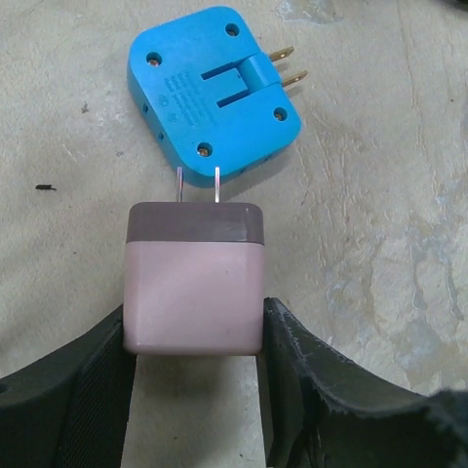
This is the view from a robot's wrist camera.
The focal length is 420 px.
### Trimming the image from the bottom edge upward, which of the flat blue adapter or the pale block @ column 194, row 292 stays visible longer?
Options: the flat blue adapter | the pale block
the flat blue adapter

### Sliding a ruler held flat across the picture from its bottom edge upward, which of the pale block @ column 194, row 292 or the flat blue adapter does the ruler reach first?
Options: the flat blue adapter | the pale block
the pale block

